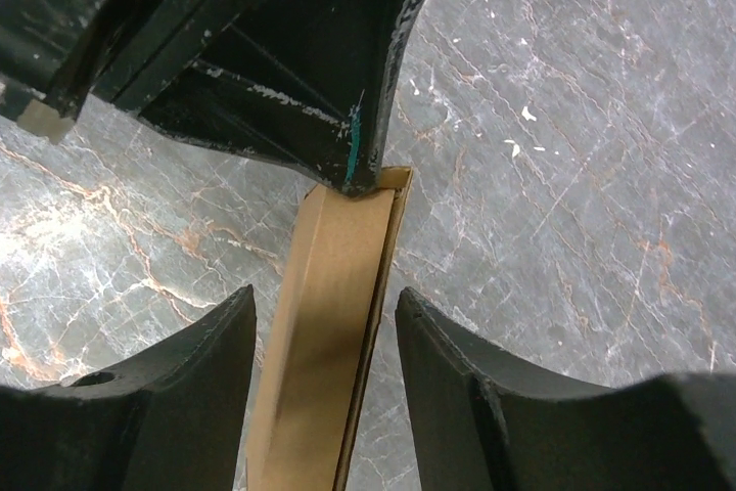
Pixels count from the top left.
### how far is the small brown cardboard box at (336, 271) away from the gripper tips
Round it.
About 1 cm from the small brown cardboard box at (336, 271).

